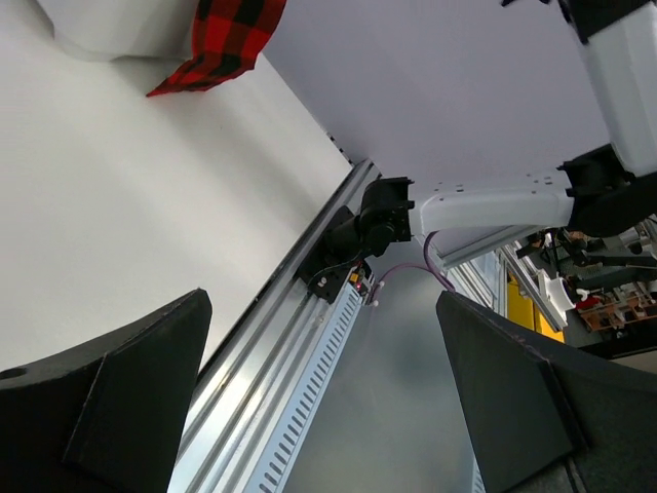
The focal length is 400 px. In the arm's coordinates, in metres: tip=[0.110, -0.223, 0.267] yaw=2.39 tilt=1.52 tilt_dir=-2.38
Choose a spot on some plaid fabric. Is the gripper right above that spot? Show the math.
Plaid fabric: at (233, 30)
Going straight down, the gripper lands at: (78, 418)
Offset right in the image ≈ -0.016 m (measured in the arm's xy plane; from this camera angle, the point appears right of the landing spot)
Offset up in the image ≈ 0.397 m
Image right, in the arm's axes = (cos(yaw), sin(yaw)) = (cos(2.39), sin(2.39)) = (-0.731, 0.683)
Image up, in the arm's axes = (-sin(yaw), cos(yaw)) = (-0.683, -0.731)
Move = offset right * image right + offset up * image up = -0.016 * (-0.731, 0.683) + 0.397 * (-0.683, -0.731) = (-0.259, -0.301) m
Goal = tip + move = (0.110, -0.223) + (-0.259, -0.301) = (-0.149, -0.524) m
Distance to move = sqrt((-0.259)^2 + (-0.301)^2) = 0.397 m
Lined up (within 0.02 m)? 0.397 >= 0.02, so no
